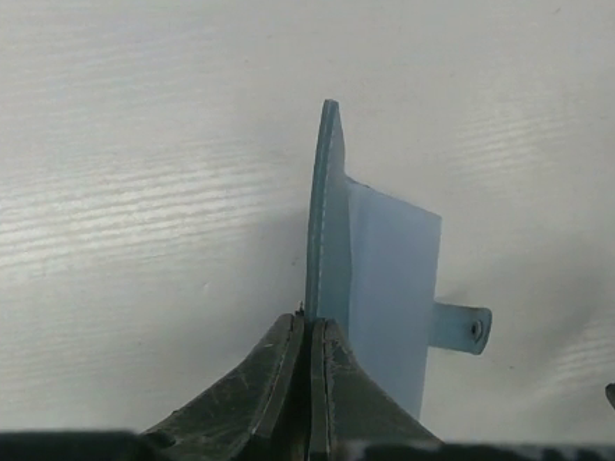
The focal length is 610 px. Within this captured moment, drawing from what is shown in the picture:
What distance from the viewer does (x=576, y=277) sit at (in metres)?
0.31

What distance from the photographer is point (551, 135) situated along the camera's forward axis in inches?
12.38

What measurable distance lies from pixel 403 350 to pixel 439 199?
7.7 cm

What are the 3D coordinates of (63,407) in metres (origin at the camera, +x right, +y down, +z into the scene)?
(-0.106, 0.077, 0.262)

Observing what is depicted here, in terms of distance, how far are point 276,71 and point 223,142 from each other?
0.140 ft

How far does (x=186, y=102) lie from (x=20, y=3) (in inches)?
3.20

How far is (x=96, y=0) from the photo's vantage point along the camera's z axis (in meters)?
0.28

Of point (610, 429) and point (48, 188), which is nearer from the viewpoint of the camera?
point (48, 188)

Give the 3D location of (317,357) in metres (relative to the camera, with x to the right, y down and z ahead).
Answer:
(0.002, 0.024, 0.113)

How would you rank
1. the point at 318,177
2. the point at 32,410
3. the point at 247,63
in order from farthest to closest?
1. the point at 247,63
2. the point at 32,410
3. the point at 318,177

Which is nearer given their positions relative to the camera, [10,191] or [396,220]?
[10,191]

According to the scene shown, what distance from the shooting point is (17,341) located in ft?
0.86

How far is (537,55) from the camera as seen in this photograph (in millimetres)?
317

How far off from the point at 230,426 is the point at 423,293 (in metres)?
0.22

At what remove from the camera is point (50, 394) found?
0.858 feet

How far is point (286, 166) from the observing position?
288 mm

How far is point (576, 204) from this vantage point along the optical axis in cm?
31.4

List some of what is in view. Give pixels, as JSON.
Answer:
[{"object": "card holder", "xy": [380, 270]}]
